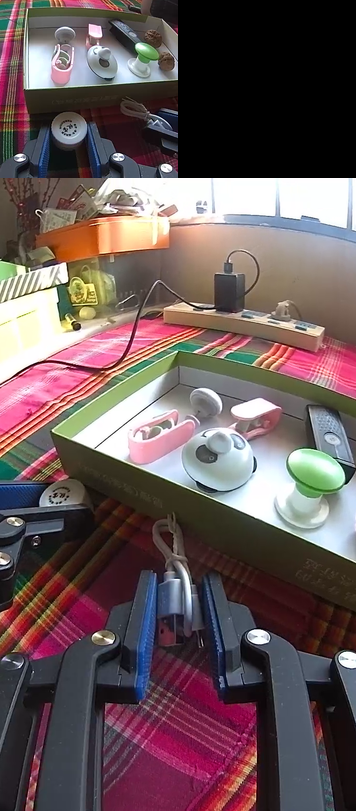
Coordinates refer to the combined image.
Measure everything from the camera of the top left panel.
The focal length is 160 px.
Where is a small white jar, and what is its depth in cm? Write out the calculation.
Pixel: (68, 129)
Edges: (51, 131), (87, 131)
Size in pixels = 87 - 51 = 36 px
Actual size: about 2.5 cm
Distance = focal length * actual size / size in pixels = 160 * 2.5 / 36 = 11.1 cm
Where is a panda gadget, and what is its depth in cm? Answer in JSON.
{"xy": [101, 62], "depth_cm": 16.4}
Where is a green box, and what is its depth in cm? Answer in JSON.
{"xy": [93, 96], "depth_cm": 13.2}
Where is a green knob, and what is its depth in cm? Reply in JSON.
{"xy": [142, 59], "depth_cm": 17.5}
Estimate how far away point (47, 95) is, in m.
0.12
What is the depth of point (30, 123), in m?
0.14
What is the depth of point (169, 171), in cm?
6.0
